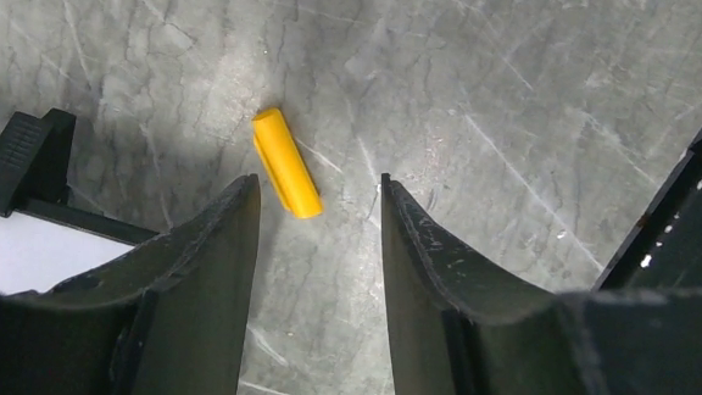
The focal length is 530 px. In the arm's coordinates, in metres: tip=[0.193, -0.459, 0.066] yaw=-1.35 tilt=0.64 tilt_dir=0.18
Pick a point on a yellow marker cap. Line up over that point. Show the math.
Yellow marker cap: at (273, 139)
Going straight down, the gripper lands at: (322, 140)
Offset right in the picture ≈ -0.018 m
Offset up in the picture ≈ 0.002 m
Picture right, in the arm's axes = (cos(yaw), sin(yaw)) = (cos(-1.35), sin(-1.35)) = (0.219, -0.976)
Picture up, in the arm's axes = (-sin(yaw), cos(yaw)) = (0.976, 0.219)
Move = offset right × picture right + offset up × picture up = -0.018 × (0.219, -0.976) + 0.002 × (0.976, 0.219) = (-0.002, 0.018) m
Target = tip + move = (0.193, -0.459) + (-0.002, 0.018) = (0.191, -0.441) m
Distance to move = √((-0.002)² + 0.018²) = 0.018 m
Lined up already (within 0.02 m)? 0.018 < 0.02, so yes
